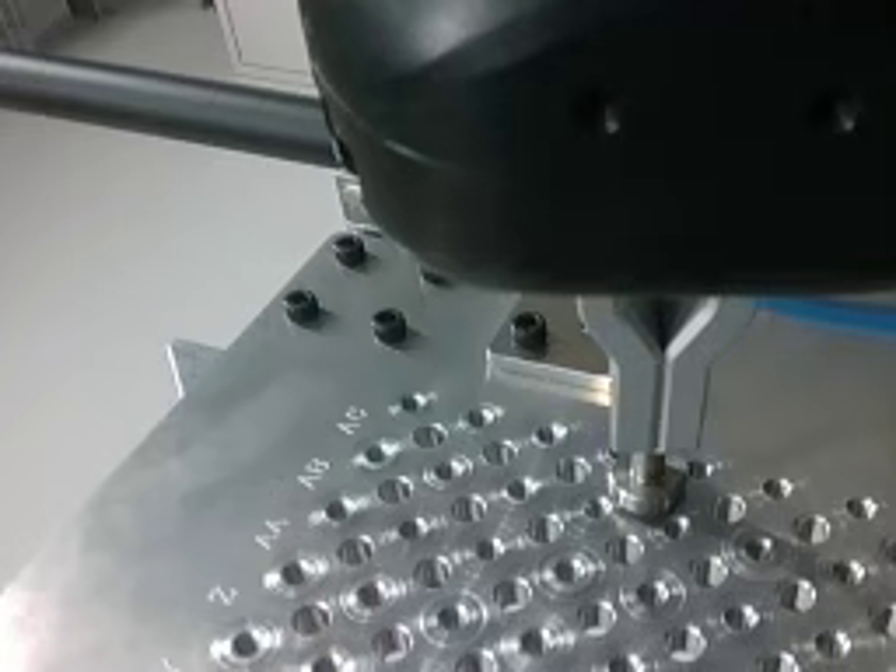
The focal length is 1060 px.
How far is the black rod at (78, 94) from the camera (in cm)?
51.1
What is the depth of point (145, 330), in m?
1.435
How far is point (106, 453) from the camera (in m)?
1.283
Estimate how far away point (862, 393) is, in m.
0.286
